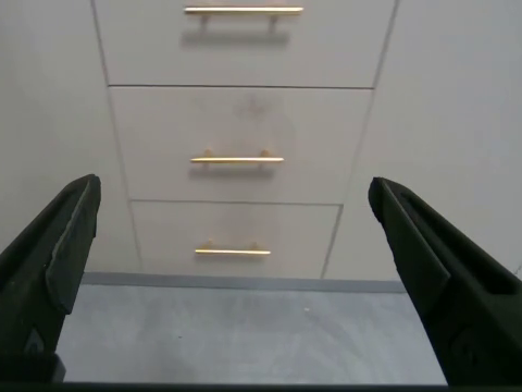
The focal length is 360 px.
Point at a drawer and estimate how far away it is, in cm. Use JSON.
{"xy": [315, 48], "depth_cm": 51.3}
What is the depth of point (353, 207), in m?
0.700
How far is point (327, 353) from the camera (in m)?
0.750
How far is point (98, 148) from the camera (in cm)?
62.4
